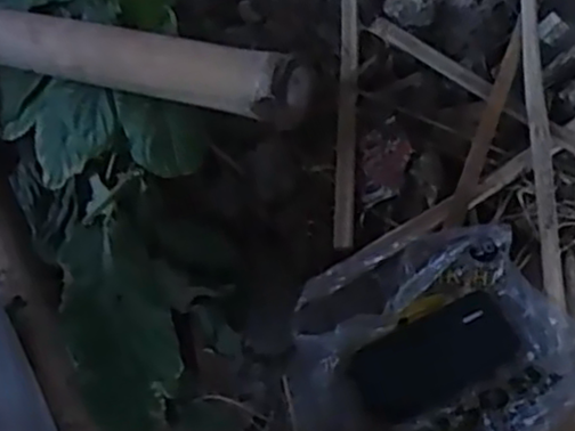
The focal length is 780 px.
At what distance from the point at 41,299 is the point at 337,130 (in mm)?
403

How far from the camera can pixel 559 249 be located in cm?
83.4

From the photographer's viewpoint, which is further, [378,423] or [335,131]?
[335,131]

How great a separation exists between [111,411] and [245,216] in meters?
0.30

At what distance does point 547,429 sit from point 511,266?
0.18 meters

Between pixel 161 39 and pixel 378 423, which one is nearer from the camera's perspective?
pixel 161 39

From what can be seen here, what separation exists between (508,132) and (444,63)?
13.4 cm

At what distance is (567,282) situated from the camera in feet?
2.69

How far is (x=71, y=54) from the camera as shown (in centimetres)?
69.6

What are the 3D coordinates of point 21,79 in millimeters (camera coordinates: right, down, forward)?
(-252, -130, 776)

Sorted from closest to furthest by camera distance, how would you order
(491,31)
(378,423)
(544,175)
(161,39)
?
(161,39)
(378,423)
(544,175)
(491,31)

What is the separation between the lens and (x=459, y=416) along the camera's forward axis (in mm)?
729

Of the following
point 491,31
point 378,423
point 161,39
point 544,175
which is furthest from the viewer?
point 491,31

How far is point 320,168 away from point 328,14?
0.916 feet

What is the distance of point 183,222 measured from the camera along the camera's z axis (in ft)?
2.62

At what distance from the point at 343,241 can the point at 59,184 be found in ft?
0.97

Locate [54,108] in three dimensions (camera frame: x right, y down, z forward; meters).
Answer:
(-0.215, -0.099, 0.753)

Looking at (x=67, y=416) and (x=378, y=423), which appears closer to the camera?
(x=67, y=416)

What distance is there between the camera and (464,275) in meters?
0.81

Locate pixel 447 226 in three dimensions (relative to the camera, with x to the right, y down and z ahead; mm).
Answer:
(178, 12, 856)

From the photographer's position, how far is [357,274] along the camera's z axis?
32.18 inches

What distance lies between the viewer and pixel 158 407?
65.5 centimetres

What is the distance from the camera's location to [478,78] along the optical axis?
981 millimetres
